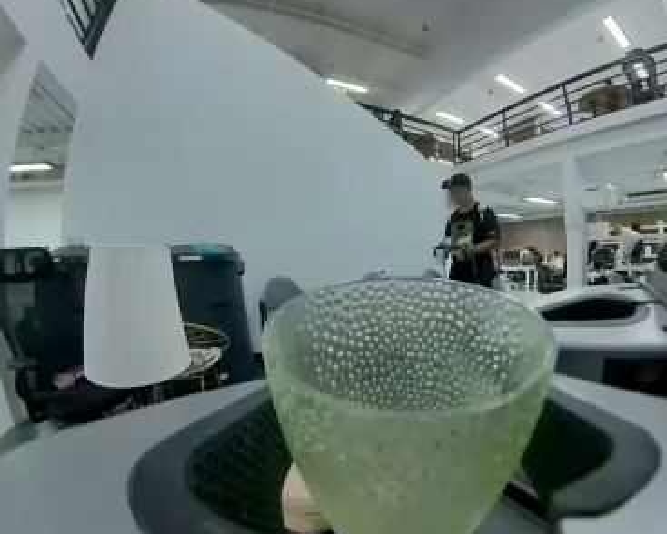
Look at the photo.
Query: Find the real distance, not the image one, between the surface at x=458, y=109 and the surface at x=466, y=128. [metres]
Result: 2.62
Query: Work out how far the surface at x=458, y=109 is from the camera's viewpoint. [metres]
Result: 7.00
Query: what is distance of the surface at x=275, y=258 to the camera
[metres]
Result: 2.56
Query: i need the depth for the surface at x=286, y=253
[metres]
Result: 2.60
